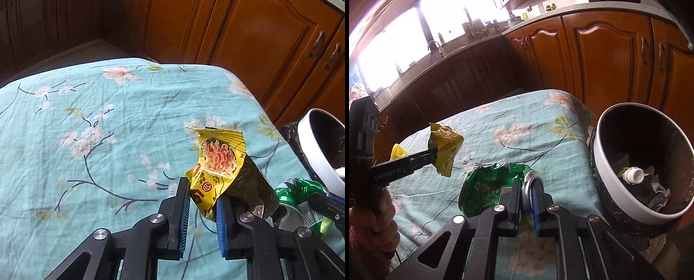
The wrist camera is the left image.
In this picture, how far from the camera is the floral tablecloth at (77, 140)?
203 mm
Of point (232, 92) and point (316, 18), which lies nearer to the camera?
point (232, 92)
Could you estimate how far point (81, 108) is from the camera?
224 mm
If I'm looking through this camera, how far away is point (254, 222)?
71 mm
